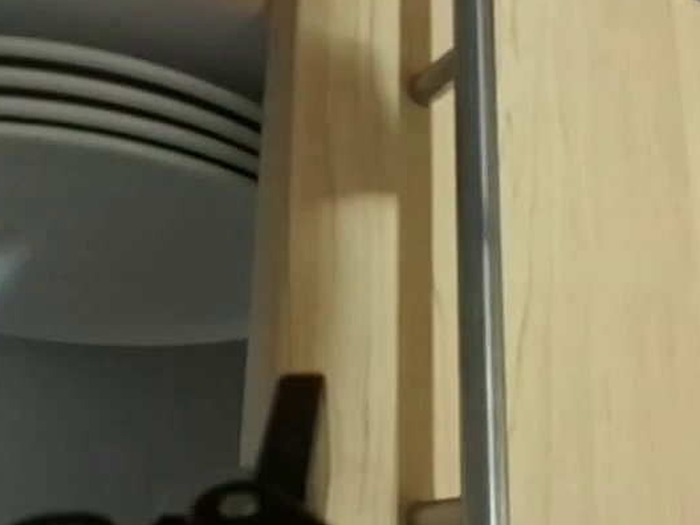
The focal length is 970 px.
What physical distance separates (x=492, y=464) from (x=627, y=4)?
208mm

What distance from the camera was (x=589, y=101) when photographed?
0.337m

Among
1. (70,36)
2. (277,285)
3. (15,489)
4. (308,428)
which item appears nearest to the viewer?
(308,428)

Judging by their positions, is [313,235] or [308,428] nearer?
[308,428]

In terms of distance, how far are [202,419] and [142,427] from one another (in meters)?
0.033

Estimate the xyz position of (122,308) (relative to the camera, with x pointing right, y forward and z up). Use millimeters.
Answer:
(-100, 435, -21)

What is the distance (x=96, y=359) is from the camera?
1.642 feet

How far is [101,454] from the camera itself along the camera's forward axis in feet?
1.624

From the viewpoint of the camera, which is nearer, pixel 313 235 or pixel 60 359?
pixel 313 235

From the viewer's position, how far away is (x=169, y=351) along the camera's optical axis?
20.57 inches

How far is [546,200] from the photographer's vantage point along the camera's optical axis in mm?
312

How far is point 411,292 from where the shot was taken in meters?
0.271

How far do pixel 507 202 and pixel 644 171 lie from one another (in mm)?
71

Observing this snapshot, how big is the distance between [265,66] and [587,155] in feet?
0.366

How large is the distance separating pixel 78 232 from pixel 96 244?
0.041ft

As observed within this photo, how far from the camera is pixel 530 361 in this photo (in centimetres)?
29.0

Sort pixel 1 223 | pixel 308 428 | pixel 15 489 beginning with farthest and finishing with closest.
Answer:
pixel 15 489, pixel 1 223, pixel 308 428

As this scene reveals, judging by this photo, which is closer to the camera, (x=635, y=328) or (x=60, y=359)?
(x=635, y=328)

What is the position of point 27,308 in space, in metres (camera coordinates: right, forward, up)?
(-0.141, 0.438, -0.021)

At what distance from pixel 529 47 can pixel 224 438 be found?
0.292 m

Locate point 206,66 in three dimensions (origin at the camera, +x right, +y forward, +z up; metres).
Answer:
(-0.045, 0.312, 0.061)

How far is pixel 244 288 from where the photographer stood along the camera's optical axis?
405 mm

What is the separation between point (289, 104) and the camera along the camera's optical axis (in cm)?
27.0
